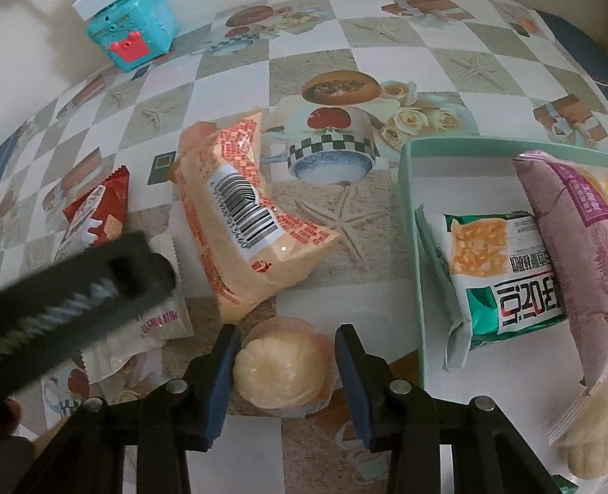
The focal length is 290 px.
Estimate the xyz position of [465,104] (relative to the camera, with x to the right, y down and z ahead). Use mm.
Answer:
(110, -96, 157)

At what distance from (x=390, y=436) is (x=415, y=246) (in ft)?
0.222

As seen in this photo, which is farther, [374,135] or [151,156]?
[151,156]

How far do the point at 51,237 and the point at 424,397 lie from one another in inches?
11.10

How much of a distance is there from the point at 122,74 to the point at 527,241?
40.1cm

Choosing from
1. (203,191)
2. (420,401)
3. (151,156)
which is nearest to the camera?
(420,401)

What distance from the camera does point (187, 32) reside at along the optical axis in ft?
0.829

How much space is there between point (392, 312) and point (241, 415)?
86 millimetres

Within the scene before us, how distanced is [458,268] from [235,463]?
13.4 cm

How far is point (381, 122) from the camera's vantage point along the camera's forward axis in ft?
0.529

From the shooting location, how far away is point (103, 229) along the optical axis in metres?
0.133

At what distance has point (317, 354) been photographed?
107 millimetres

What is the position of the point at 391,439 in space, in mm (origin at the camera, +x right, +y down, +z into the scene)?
(24, 49, 60)

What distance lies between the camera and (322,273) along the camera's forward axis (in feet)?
0.450

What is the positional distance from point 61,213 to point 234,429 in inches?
8.92

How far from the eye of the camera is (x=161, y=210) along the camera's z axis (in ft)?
0.543

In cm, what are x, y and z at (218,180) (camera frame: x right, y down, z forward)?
(-3.5, -2.8, 11.4)

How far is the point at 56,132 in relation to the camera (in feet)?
0.804

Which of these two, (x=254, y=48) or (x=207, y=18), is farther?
(x=207, y=18)

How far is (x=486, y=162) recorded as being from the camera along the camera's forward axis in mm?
126

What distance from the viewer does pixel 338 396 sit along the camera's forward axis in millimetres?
117

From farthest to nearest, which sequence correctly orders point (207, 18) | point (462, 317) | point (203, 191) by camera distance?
point (207, 18) > point (203, 191) > point (462, 317)

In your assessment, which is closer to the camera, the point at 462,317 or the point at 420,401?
the point at 420,401
